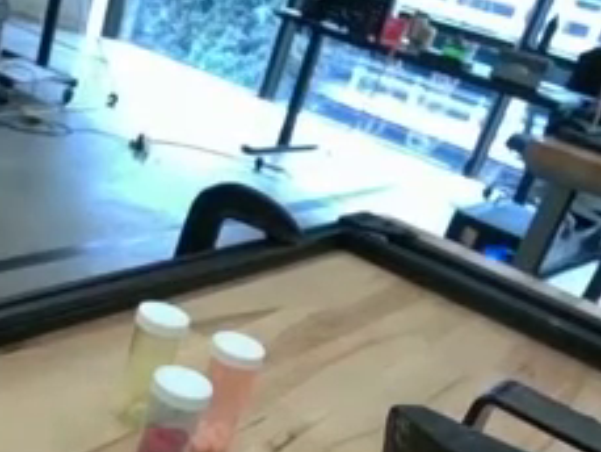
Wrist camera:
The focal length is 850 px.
the spot at pixel (266, 27) or the spot at pixel (164, 151) farther away = the spot at pixel (266, 27)
the spot at pixel (334, 24) depth estimate = 11.9 ft
the spot at pixel (234, 158) camera distance = 12.6 ft
viewer distance to the spot at pixel (492, 6) = 13.4 ft
the spot at pixel (206, 145) z distance from camera = 12.8 ft
the spot at pixel (122, 43) observed depth = 16.2 ft
the spot at pixel (492, 6)–the spot at pixel (122, 43) distance = 6.7 ft
